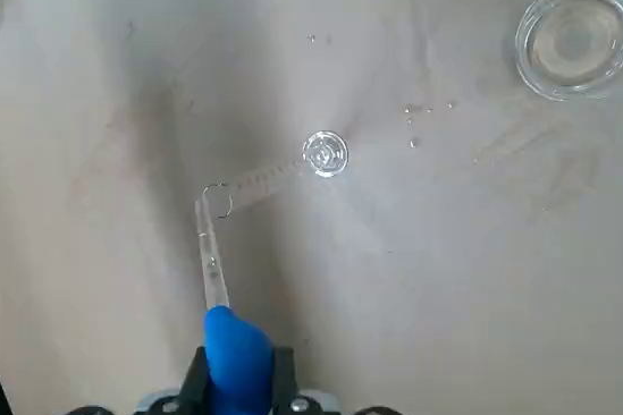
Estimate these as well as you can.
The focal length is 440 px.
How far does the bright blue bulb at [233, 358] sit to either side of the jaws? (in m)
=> 0.003 meters to the left.
